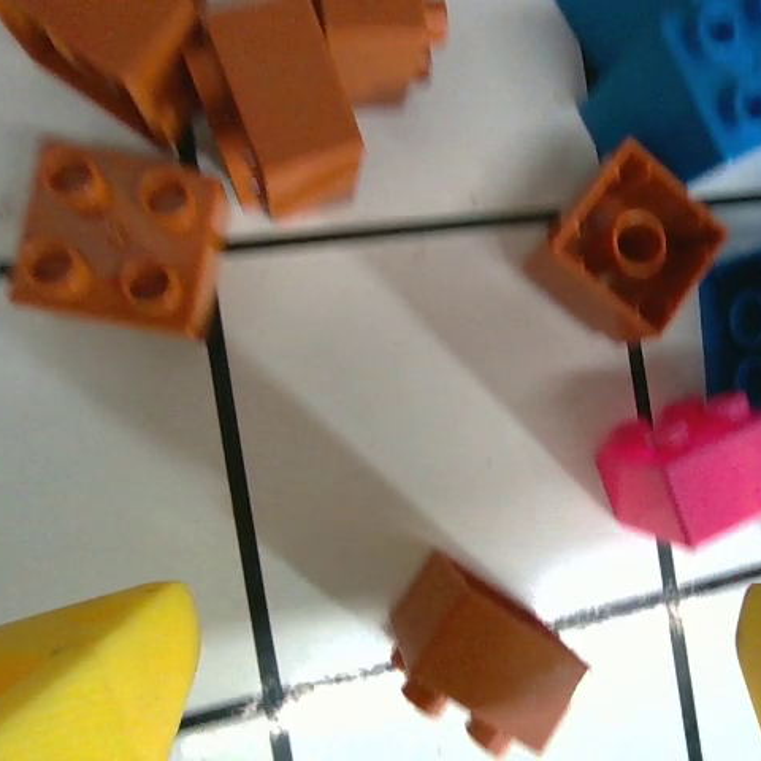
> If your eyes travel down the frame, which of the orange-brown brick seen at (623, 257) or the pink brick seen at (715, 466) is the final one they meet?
the pink brick
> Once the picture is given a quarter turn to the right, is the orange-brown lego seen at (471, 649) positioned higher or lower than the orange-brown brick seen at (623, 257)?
higher
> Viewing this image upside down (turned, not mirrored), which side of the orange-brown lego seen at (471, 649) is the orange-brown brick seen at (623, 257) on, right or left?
left
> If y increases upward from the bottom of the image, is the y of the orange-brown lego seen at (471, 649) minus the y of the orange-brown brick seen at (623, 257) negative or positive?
negative
